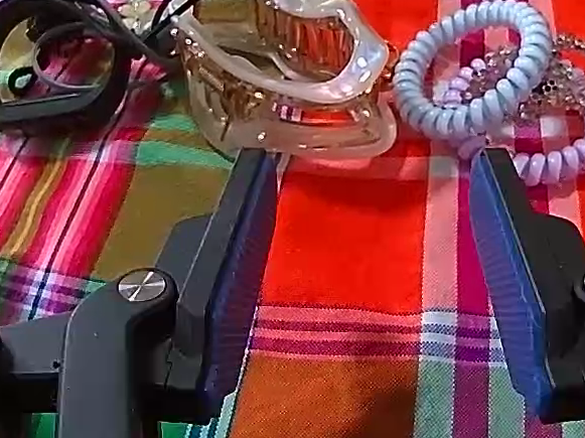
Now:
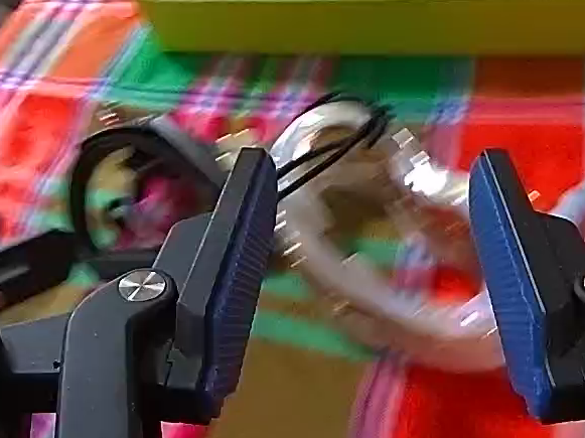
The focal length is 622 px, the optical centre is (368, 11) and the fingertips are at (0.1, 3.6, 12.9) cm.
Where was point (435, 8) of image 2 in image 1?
out of view
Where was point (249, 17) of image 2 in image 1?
out of view
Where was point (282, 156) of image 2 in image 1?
[176, 1]
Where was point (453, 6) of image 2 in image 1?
out of view
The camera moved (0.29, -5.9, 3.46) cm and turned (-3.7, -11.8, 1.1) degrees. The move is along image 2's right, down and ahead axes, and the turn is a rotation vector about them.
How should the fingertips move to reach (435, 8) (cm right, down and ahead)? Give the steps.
Match in image 1: out of view, so can't triangulate
Estimated depth ≈ 21.1 cm
Right of the camera = (x - centre x) × depth / focal length = (435 - 368) × 21.1 / 622 = 2.3 cm
Down from the camera = (y - centre y) × depth / focal length = (8 - 11) × 21.1 / 622 = -0.1 cm
From the fingertips = (right, down, depth) - fingertips = (2.3, -0.1, 21.1) - (0.1, 3.6, 12.9) = (2.2, -3.7, 8.2) cm
Between the fingers? no
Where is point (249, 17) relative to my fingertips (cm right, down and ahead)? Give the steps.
Match in image 1: out of view, so can't triangulate
Estimated depth ≈ 23.9 cm
Right of the camera = (x - centre x) × depth / focal length = (249 - 368) × 23.9 / 622 = -4.6 cm
Down from the camera = (y - centre y) × depth / focal length = (17 - 11) × 23.9 / 622 = 0.2 cm
From the fingertips = (right, down, depth) - fingertips = (-4.6, 0.2, 23.9) - (0.1, 3.6, 12.9) = (-4.7, -3.4, 11.0) cm
Between the fingers? no
